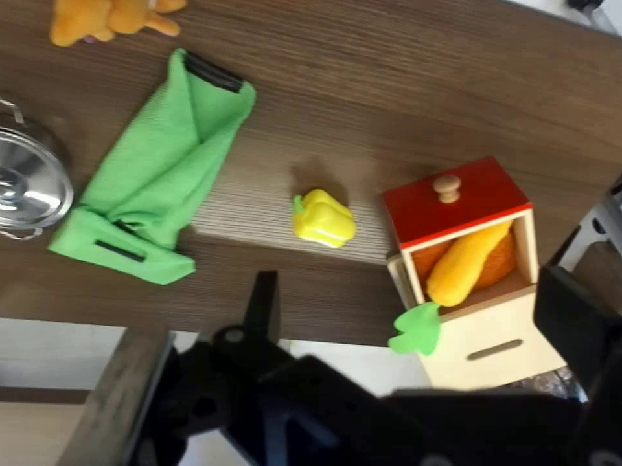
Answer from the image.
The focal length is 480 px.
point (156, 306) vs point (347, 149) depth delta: 0.13 m.
